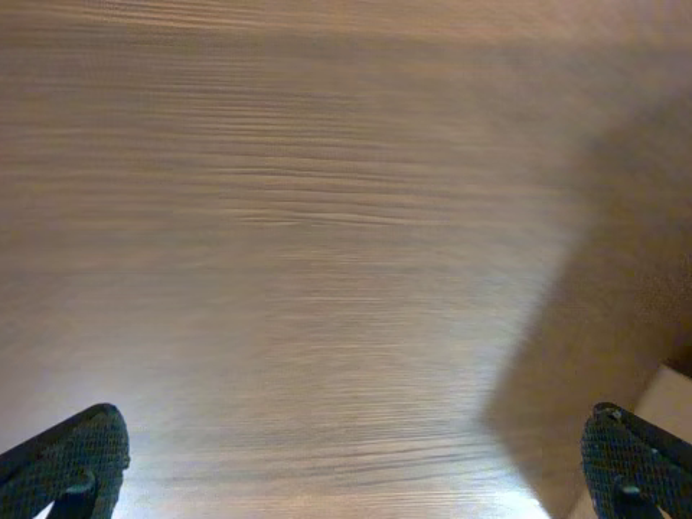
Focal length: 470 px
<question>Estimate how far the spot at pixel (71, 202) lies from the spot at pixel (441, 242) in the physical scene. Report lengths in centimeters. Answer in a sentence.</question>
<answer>I'd say 21.4 cm.</answer>
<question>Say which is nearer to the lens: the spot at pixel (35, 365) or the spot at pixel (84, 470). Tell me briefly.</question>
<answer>The spot at pixel (84, 470), I think.</answer>
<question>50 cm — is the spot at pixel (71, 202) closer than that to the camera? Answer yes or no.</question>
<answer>Yes.</answer>
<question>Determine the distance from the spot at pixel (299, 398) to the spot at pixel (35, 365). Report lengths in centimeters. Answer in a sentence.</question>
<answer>They're about 15.8 cm apart.</answer>
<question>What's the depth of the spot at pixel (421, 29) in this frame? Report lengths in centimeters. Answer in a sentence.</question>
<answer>The depth is 25.9 cm.</answer>
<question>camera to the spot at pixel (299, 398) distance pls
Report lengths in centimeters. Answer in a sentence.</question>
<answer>The depth is 29.3 cm.</answer>
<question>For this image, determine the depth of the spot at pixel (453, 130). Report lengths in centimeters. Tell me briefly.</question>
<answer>Approximately 26.9 cm.</answer>
